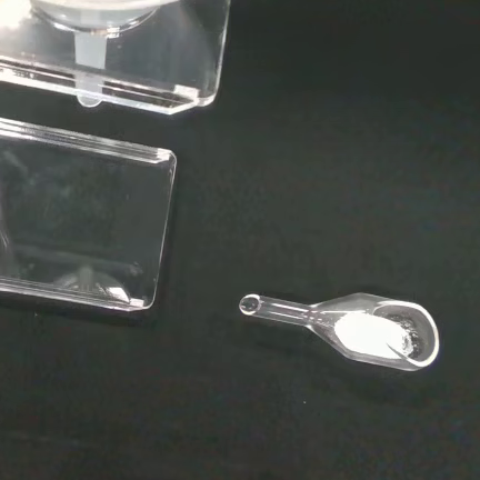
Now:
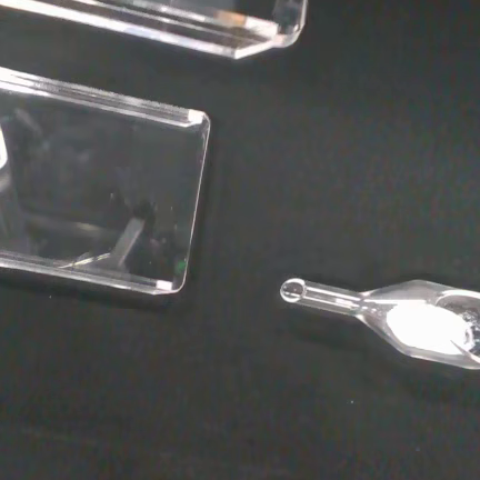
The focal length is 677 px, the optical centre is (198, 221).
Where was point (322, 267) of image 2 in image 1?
[277, 284]
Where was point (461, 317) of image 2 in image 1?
[400, 325]
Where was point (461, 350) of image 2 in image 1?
[398, 354]
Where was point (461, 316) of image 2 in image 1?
[400, 324]
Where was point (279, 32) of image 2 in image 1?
[199, 95]
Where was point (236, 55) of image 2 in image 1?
[169, 112]
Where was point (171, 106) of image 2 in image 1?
[142, 145]
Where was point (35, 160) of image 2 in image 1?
[21, 196]
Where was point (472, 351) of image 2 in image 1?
[410, 355]
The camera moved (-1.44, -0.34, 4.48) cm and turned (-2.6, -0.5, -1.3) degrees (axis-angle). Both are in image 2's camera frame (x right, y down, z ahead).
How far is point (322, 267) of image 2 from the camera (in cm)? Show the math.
Same point in image 1: (277, 284)
Lens distortion: small
With the camera's turn undone = (277, 284) rotated by (2.6, 0.5, 1.3) degrees = (282, 255)
Disparity in x = 282 − 322 = -40 px
Pixels from centre = 282 − 198 = 84 px
Depth = (focal length × move right − pixels from centre × move ahead) ÷ disparity = (677 × (-1.44) − 84 × 4.48) ÷ (-40) = (-974.88 − 376.32) ÷ (-40) = -1351.2 ÷ (-40) = 33.8 cm
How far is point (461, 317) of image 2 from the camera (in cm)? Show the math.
Same point in image 1: (400, 325)
Lens distortion: small
With the camera's turn undone = (400, 325) rotated by (2.6, 0.5, 1.3) degrees = (403, 299)
Disparity in x = 403 − 461 = -58 px
Pixels from centre = 403 − 198 = 205 px
Depth = (focal length × move right − pixels from centre × move ahead) ÷ disparity = (677 × (-1.44) − 205 × 4.48) ÷ (-58) = (-974.88 − 918.4) ÷ (-58) = -1893.28 ÷ (-58) = 32.6 cm
